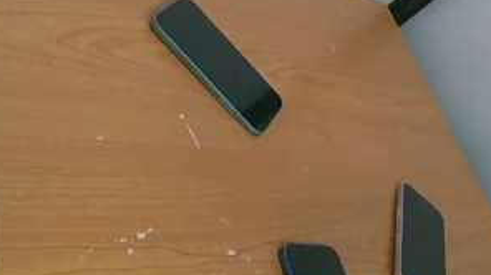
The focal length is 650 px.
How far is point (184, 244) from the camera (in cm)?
47.9
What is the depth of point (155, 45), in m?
0.580
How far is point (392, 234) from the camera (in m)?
0.668
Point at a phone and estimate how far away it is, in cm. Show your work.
Location: (181, 24)
Endpoints: (165, 8), (271, 119)
Size in the image = sqrt((271 - 165)^2 + (119 - 8)^2) = 153 px
Real size: about 14.5 cm
Distance from the camera = focal length * real size / size in the image = 650 * 14.5 / 153 = 61.6 cm
